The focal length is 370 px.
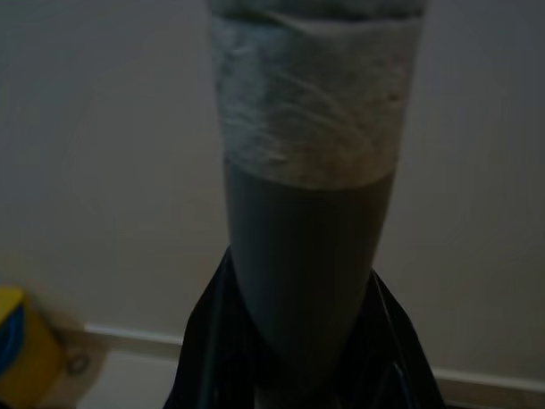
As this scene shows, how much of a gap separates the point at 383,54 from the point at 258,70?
18mm

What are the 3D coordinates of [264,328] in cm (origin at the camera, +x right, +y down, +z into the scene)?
(-0.2, 2.2, 6.5)

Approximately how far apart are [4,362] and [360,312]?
1062 mm

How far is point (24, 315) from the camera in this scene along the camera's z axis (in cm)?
88.3

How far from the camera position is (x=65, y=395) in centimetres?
92.3

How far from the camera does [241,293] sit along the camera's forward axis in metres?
0.07

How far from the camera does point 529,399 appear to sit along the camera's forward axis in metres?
0.76

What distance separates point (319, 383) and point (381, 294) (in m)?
0.02

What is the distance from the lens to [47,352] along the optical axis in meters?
0.95

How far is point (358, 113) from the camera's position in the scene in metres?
0.06

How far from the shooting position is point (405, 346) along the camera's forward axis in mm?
65

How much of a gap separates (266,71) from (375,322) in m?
0.05

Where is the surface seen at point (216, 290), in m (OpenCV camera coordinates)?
(-0.011, 0.017, 0.071)

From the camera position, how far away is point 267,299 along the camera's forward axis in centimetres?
6.2

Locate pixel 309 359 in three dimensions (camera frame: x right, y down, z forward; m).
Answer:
(0.007, 0.029, 0.067)

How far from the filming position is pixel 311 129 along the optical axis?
0.06m
